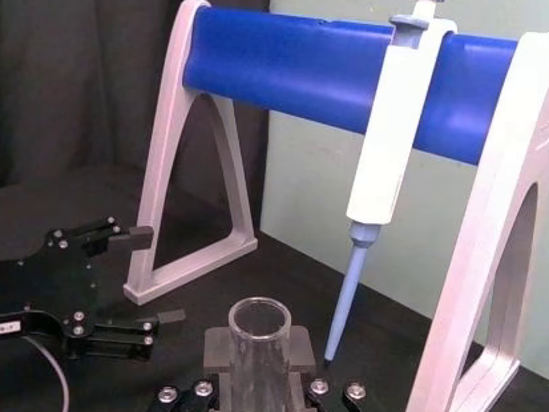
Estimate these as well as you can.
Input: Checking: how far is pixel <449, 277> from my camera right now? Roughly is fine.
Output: 12 inches
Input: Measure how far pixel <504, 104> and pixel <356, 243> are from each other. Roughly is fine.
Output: 4 inches
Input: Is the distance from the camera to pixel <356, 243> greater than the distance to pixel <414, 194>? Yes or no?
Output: no
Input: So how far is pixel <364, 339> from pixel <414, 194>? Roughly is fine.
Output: 16 inches
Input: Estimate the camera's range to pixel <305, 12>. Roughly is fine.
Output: 34 inches
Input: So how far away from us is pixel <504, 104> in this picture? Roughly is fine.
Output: 11 inches
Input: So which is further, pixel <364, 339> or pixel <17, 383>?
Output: pixel <364, 339>
